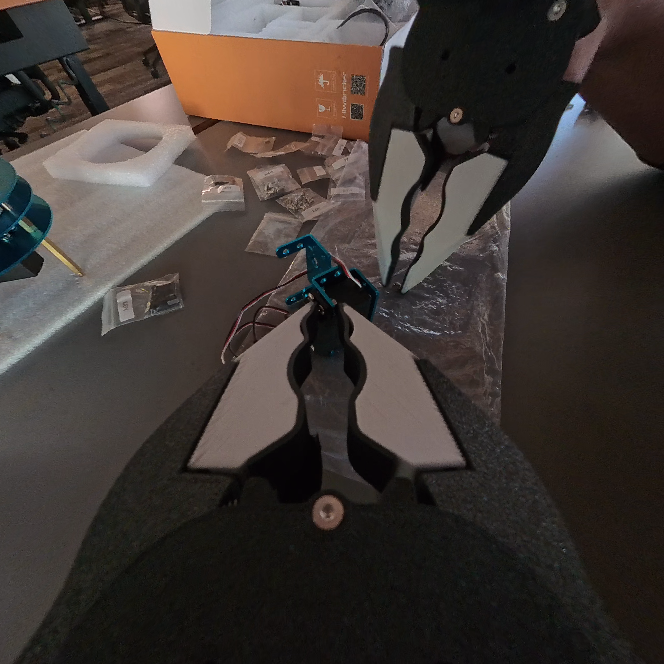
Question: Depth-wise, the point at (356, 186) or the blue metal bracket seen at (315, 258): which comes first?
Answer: blue metal bracket seen at (315, 258)

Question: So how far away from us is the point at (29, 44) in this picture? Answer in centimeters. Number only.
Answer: 72.4

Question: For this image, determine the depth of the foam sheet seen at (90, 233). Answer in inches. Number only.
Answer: 10.4

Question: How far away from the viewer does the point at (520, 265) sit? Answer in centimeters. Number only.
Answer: 23.7

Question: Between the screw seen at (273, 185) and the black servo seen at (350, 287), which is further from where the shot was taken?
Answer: screw

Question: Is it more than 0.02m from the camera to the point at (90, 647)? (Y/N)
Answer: Y.

